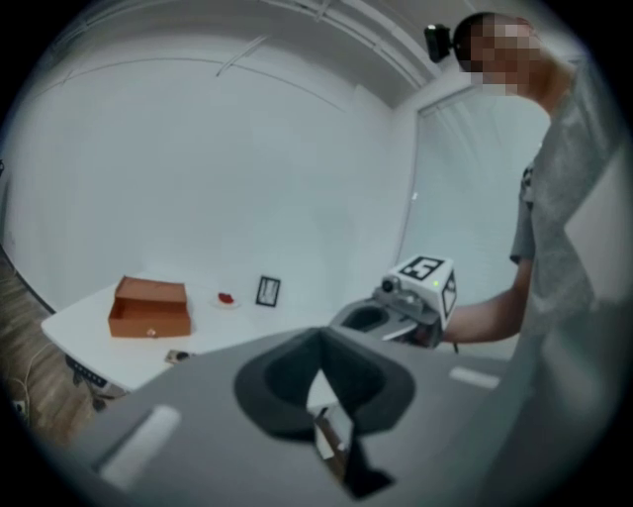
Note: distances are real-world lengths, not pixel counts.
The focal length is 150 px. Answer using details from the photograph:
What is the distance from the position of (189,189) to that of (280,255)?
23.37 inches

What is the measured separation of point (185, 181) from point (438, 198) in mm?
1296

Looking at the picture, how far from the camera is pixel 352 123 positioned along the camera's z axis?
853 mm

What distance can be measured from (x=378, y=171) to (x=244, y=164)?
85.9 cm

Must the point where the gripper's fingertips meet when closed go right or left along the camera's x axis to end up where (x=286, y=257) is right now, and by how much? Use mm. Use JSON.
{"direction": "left", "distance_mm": 178}

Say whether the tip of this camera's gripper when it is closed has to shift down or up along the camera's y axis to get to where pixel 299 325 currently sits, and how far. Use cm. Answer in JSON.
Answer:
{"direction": "down", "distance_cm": 28.0}

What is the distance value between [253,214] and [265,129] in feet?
1.66

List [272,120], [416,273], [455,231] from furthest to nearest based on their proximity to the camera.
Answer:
[272,120] > [455,231] > [416,273]

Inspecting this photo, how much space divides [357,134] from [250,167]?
2.522 feet

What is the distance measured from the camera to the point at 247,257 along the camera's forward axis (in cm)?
73.1

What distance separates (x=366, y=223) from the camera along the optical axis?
0.93 m

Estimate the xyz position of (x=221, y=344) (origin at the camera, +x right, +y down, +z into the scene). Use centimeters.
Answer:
(-29.7, 27.7, 37.1)

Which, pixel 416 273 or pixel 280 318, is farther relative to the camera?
pixel 280 318

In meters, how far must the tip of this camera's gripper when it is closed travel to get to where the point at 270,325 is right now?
0.57

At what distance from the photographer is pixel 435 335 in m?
0.13

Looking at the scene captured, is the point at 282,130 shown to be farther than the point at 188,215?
Yes

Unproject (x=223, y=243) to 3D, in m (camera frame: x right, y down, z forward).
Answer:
(-0.477, -0.055, 0.678)

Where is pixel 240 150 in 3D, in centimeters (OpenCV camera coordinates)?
(-40.6, -55.0, 64.4)

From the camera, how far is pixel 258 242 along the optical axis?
0.74 metres

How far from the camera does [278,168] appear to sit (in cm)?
72.7

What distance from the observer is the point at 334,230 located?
86.7cm

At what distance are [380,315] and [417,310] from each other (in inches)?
1.82

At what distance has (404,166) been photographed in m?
0.81

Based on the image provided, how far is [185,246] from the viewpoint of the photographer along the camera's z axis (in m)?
0.61

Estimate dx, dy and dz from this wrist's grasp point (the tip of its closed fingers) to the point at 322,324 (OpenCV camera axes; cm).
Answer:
(1.9, 31.1, 61.9)

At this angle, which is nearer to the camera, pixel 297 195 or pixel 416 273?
pixel 416 273

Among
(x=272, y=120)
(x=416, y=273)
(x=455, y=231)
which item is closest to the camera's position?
(x=416, y=273)
